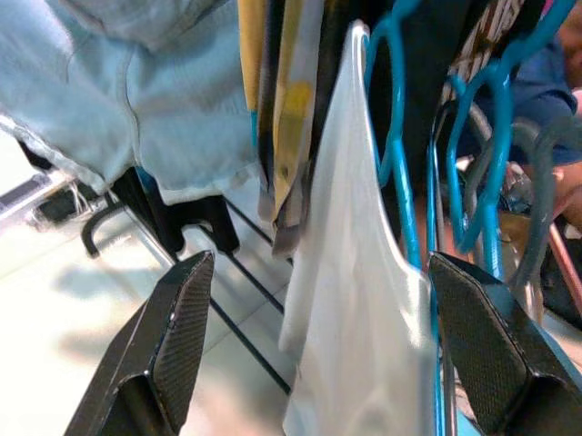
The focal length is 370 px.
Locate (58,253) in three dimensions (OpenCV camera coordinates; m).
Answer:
(-0.712, 0.131, 1.142)

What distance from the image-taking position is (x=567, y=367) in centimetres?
6.7

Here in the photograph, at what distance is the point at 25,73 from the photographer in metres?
0.393

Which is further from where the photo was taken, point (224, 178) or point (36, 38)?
point (224, 178)

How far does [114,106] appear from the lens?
404 millimetres

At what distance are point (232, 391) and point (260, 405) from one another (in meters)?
0.077

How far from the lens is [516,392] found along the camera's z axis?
6.8 cm

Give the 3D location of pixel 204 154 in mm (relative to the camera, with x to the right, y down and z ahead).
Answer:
(-102, -70, 451)

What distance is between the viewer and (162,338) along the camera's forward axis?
7.3 centimetres

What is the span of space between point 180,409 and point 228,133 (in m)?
0.376

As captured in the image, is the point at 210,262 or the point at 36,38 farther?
the point at 36,38

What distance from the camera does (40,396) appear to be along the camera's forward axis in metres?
0.865

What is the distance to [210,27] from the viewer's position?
359 mm

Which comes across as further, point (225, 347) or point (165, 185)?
point (225, 347)

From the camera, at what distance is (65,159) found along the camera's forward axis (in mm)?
461

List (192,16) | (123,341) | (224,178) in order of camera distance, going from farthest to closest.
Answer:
(224,178) → (192,16) → (123,341)

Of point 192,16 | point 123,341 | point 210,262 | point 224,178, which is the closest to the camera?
point 123,341

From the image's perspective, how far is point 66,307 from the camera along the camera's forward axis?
102.0cm

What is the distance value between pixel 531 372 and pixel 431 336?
4.3 centimetres

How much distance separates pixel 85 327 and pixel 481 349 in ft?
3.645

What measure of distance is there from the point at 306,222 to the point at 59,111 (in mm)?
309

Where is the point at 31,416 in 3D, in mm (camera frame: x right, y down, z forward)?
(-580, 466, 836)
